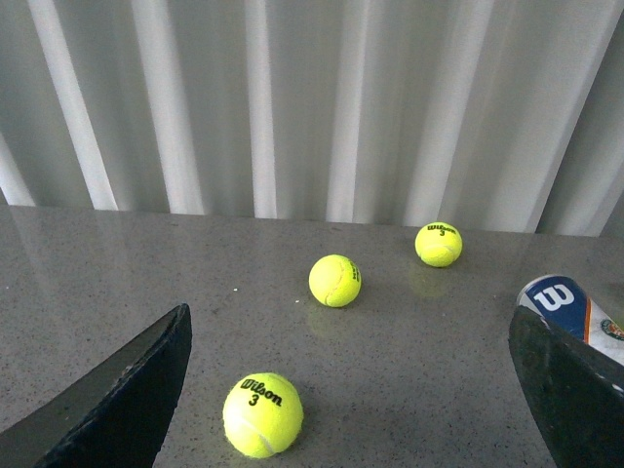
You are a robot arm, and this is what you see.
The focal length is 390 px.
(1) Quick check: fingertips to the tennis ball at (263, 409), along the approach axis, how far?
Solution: 0.124 metres.
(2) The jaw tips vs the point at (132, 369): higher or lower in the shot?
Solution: Higher.
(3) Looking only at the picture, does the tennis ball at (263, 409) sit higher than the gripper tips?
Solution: No.
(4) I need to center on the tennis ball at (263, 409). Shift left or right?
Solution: Left.
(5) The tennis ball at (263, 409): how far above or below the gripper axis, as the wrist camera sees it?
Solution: 0.205 metres down.
